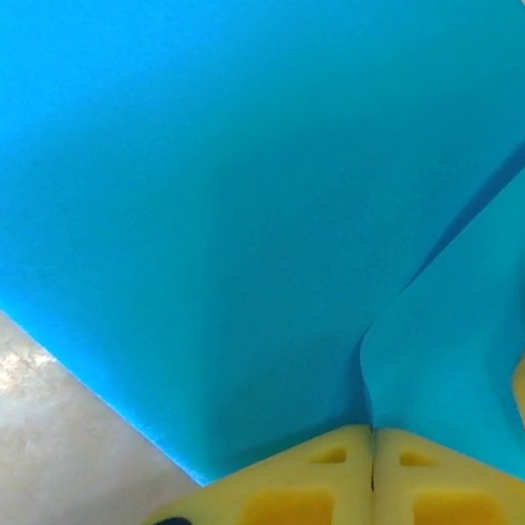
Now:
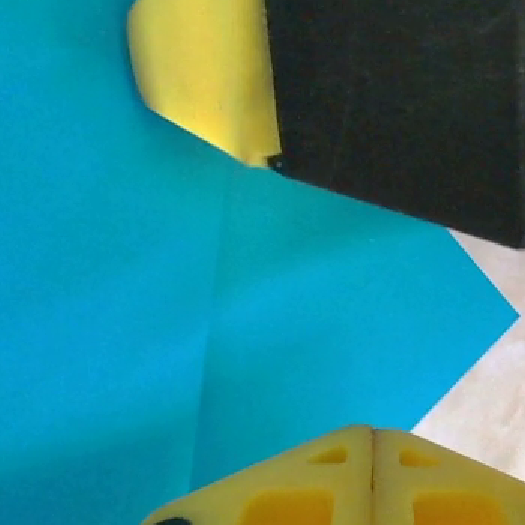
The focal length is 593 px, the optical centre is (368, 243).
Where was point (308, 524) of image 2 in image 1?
moved
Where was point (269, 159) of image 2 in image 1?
moved
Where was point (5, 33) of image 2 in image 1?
[399, 240]
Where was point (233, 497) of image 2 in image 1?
on the gripper
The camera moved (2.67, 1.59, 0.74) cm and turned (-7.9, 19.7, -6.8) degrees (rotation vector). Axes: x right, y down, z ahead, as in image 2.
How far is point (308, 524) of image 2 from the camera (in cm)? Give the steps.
In image 1: it moved, so can't triangulate
Depth ≈ 7.4 cm
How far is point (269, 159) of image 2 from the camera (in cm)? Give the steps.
In image 1: it moved, so can't triangulate
Depth ≈ 7.5 cm
